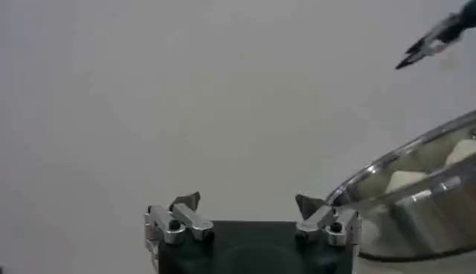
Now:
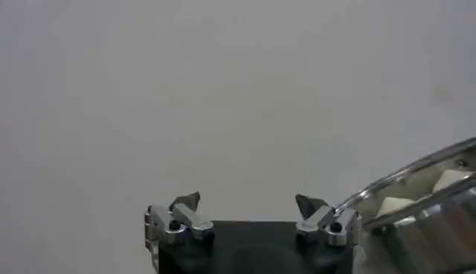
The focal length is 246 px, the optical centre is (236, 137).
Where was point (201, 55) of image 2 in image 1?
[197, 30]
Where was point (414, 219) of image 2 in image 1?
[429, 193]
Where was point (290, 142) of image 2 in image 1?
[293, 119]
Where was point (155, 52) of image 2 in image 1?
[148, 29]
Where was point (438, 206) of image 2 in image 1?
[457, 178]
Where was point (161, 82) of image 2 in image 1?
[156, 61]
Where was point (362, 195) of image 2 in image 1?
[370, 170]
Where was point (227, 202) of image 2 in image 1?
[231, 182]
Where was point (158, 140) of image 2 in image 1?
[157, 122]
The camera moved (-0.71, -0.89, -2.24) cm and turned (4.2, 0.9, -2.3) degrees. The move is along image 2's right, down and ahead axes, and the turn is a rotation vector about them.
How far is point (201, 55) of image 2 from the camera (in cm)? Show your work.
Match in image 1: (197, 30)
Lens distortion: small
Without the rotation = (197, 30) rotated by (-4.2, -0.9, 2.3) degrees = (198, 49)
Shift in y = 49 − 55 = -6 px, too small to triangulate
Estimated depth ≈ 70.7 cm
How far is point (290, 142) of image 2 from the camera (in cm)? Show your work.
Match in image 1: (293, 119)
Lens distortion: small
Without the rotation = (293, 119) rotated by (-4.2, -0.9, 2.3) degrees = (289, 139)
Shift in y = 139 − 142 = -3 px, too small to triangulate
Estimated depth ≈ 67.3 cm
